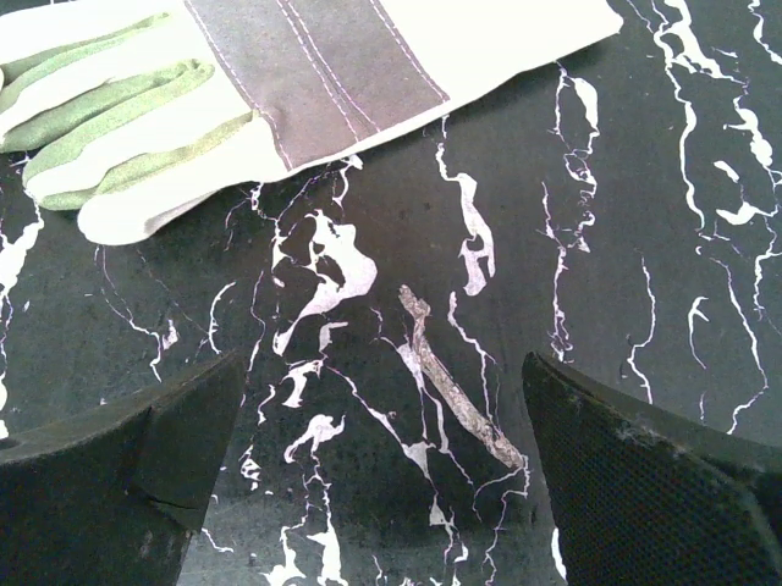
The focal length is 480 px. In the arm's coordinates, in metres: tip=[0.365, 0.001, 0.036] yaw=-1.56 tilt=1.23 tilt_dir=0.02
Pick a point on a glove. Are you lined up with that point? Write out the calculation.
Glove: pixel (155, 104)
Where the gripper would land if lowered straight down: (384, 376)
Offset right in the picture ≈ -0.096 m
Offset up in the picture ≈ 0.108 m
Picture right, in the arm's axes = (cos(yaw), sin(yaw)) = (cos(-1.56), sin(-1.56)) = (0.011, -1.000)
Picture up, in the arm's axes = (-sin(yaw), cos(yaw)) = (1.000, 0.011)
Move = offset right * picture right + offset up * picture up = -0.096 * (0.011, -1.000) + 0.108 * (1.000, 0.011) = (0.107, 0.097) m
Goal = tip + move = (0.365, 0.001) + (0.107, 0.097) = (0.472, 0.098) m
Distance to move = sqrt(0.107^2 + 0.097^2) = 0.144 m
Lined up (within 0.02 m)? 0.144 >= 0.02, so no
